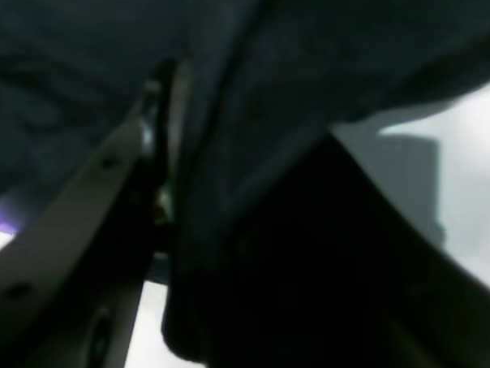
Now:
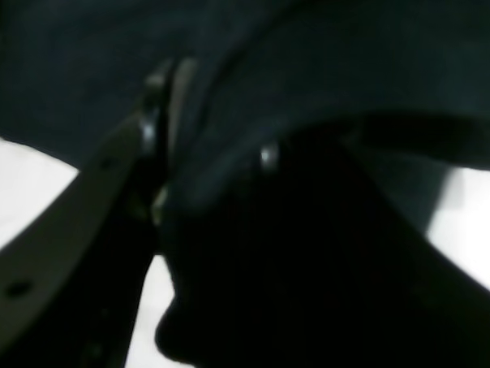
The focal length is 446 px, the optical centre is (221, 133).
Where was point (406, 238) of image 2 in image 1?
on the gripper
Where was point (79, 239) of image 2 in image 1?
on the gripper
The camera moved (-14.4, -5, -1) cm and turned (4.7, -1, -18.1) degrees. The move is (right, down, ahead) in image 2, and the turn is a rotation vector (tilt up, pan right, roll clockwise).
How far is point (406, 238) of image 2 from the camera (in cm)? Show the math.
Same point in image 1: it moves with the camera, so can't triangulate
Depth by eye ~ 6.7 cm
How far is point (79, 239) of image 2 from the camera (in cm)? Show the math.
Same point in image 1: it moves with the camera, so can't triangulate
Depth by eye ~ 6.5 cm
